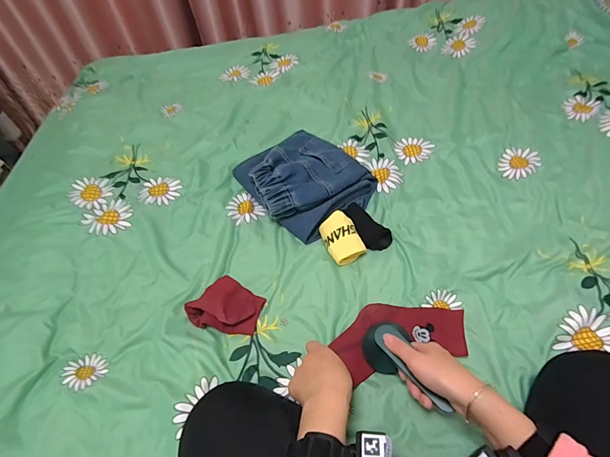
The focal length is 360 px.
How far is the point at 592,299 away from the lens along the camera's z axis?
0.565 m

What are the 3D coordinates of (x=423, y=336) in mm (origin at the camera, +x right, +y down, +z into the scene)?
(187, 171, 563)

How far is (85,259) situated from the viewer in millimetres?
676

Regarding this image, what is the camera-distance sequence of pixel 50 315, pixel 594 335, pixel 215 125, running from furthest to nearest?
pixel 215 125, pixel 50 315, pixel 594 335

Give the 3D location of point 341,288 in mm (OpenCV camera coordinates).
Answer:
(62, 103, 613)

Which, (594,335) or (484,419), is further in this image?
(594,335)

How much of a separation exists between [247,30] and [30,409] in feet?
5.179

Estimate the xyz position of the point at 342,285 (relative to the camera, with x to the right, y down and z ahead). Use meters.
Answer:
(0.065, 0.099, 0.617)

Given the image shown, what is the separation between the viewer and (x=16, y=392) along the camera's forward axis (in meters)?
0.526

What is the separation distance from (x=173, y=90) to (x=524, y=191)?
946 mm

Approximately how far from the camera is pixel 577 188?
0.712 meters

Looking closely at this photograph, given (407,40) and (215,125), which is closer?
(215,125)

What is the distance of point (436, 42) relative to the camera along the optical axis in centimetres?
108.8

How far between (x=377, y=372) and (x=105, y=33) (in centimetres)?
173.1

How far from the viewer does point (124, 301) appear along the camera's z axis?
24.77 inches

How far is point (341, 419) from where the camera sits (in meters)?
0.382

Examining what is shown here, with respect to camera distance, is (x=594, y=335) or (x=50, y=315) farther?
(x=50, y=315)

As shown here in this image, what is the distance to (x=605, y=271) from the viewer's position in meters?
0.597

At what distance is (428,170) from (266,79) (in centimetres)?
56.8

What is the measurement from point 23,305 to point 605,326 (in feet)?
3.086

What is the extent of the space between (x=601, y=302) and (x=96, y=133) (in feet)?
3.754

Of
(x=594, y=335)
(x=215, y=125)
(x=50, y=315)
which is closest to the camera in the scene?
(x=594, y=335)

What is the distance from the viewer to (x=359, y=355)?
0.544 metres
